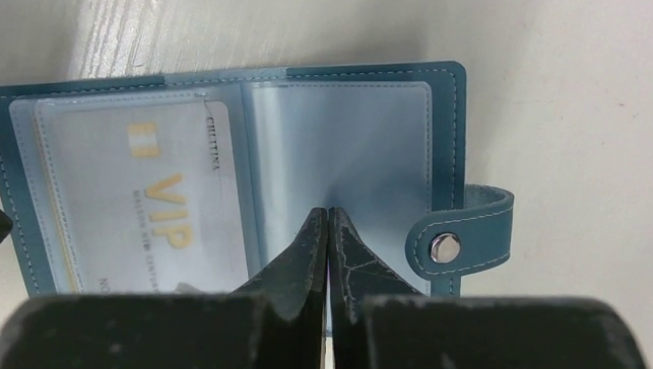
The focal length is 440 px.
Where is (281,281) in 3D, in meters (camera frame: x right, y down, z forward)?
(-0.009, 0.019, 0.086)

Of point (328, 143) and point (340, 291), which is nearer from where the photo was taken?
point (340, 291)

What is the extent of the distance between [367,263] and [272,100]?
0.070 meters

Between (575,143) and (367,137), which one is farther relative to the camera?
(575,143)

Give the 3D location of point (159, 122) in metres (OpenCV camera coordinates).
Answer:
(-0.053, -0.020, 0.139)

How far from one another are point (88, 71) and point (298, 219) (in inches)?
3.34

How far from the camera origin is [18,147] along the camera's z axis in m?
0.140

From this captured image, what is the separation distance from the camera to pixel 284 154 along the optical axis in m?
0.148

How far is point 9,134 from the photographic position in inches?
5.49

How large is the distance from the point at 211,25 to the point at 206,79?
18 millimetres

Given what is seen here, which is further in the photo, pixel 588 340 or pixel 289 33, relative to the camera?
pixel 289 33

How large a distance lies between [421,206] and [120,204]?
0.322ft

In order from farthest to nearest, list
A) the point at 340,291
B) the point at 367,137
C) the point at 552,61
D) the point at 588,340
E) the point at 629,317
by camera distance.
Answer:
the point at 629,317, the point at 552,61, the point at 367,137, the point at 340,291, the point at 588,340

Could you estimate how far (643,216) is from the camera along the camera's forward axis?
8.08 inches

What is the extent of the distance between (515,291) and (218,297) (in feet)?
0.653

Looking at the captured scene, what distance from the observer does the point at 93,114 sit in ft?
0.446

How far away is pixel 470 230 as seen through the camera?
0.403ft

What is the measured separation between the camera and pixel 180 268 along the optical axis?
0.155 metres

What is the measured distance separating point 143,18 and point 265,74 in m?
0.043

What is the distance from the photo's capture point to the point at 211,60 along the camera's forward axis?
149 millimetres

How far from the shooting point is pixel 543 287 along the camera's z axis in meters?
0.207

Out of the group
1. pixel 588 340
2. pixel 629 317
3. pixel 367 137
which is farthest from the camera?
pixel 629 317

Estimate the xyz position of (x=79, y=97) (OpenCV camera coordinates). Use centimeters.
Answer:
(-7.7, -2.7, 13.7)
